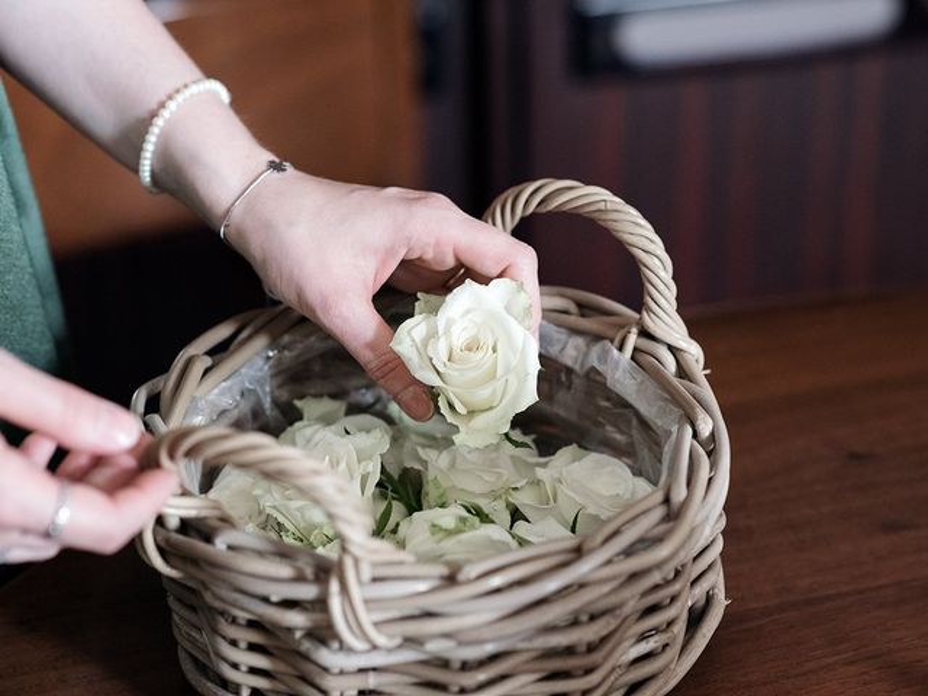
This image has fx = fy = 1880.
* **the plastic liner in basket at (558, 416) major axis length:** 10.0 in
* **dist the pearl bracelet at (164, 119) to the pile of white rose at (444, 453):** 8.7 in
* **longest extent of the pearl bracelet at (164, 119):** 2.4 in
